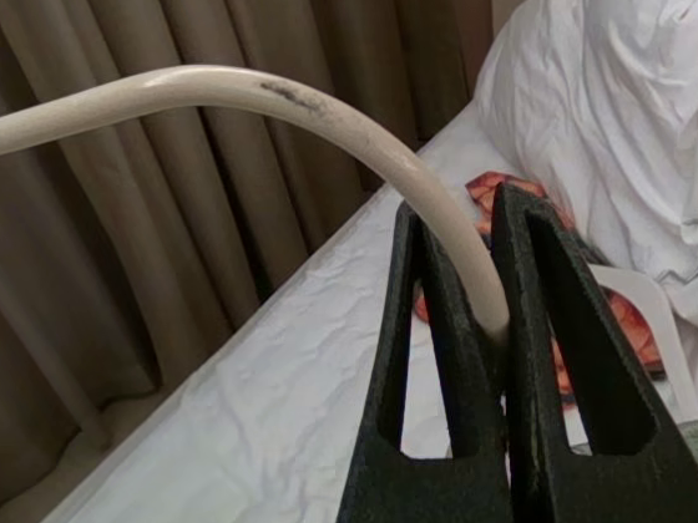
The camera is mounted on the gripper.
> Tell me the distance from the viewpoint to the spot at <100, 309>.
1.84 m
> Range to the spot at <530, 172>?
1.21 m
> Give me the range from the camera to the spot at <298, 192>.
1.91 m
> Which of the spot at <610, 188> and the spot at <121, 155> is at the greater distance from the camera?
The spot at <121, 155>
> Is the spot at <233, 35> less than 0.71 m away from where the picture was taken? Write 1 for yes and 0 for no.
0
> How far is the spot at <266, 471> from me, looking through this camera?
0.98 m
